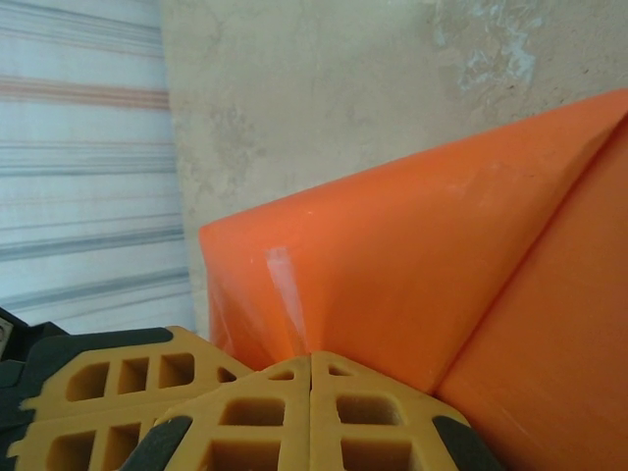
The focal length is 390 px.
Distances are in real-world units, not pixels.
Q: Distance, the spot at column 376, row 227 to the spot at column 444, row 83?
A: 7.2 in
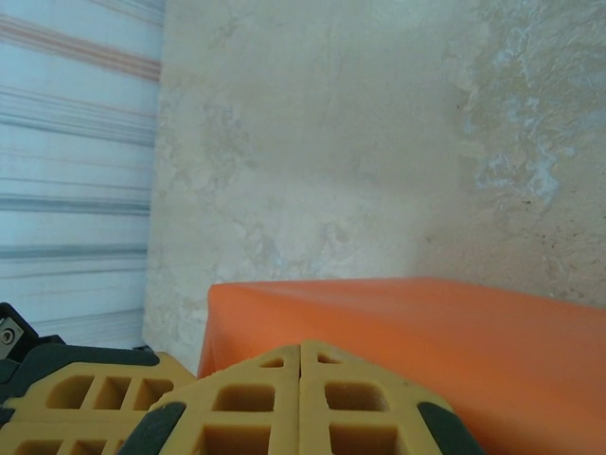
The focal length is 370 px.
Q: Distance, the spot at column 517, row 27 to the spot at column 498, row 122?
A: 2.0 in
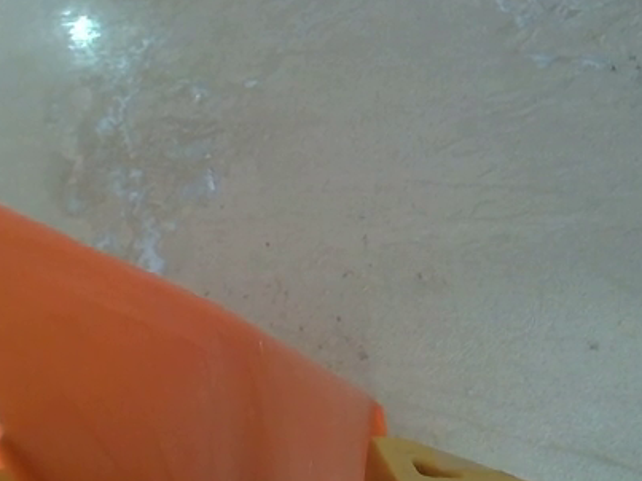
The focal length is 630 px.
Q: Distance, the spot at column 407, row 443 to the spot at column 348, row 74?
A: 7.7 in
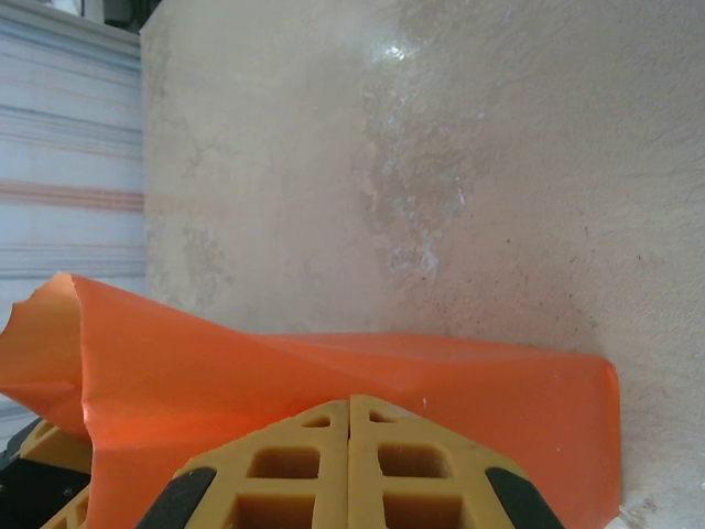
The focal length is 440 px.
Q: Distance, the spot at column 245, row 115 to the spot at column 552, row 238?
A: 13.2 in
